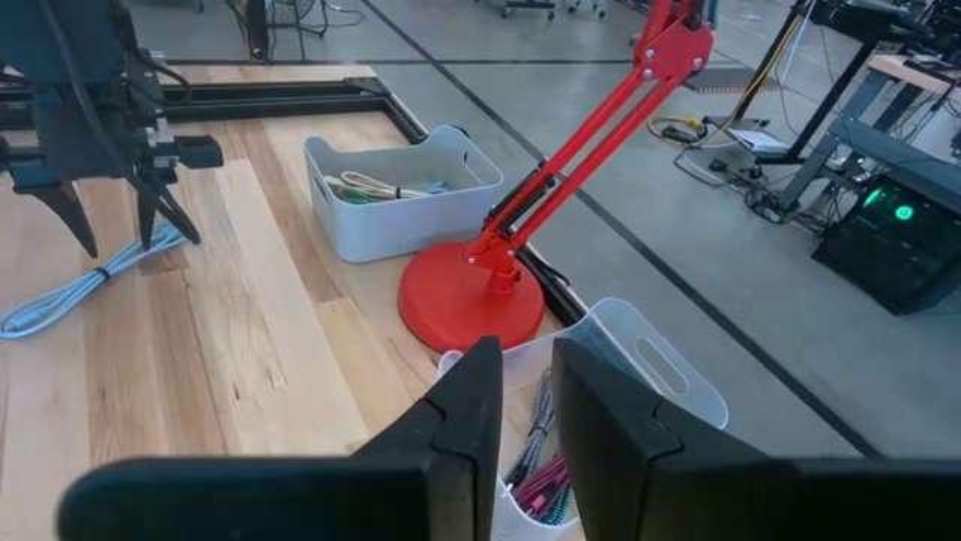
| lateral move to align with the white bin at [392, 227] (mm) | 101 to the left |
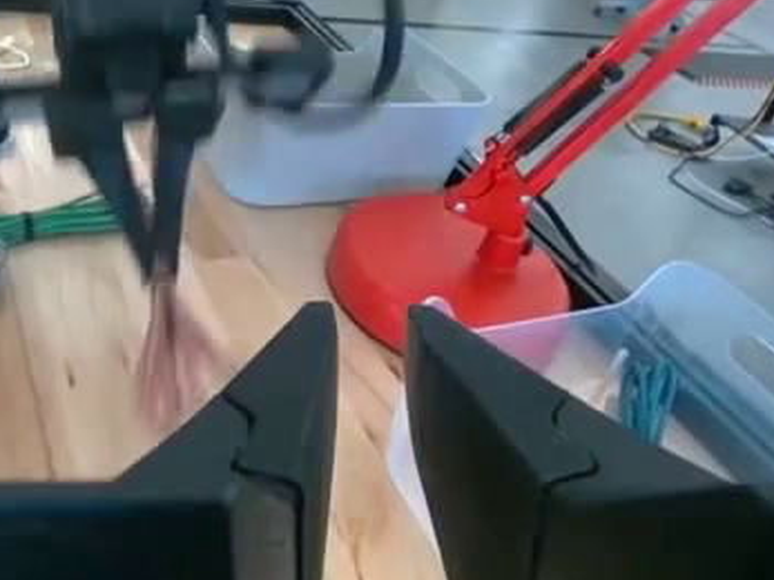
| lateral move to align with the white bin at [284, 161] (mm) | 22 to the left |
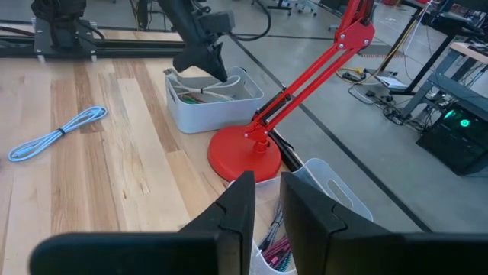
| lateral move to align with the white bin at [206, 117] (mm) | 88 to the left |
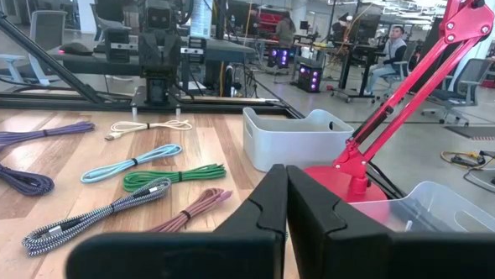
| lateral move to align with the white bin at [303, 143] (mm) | 64 to the right |
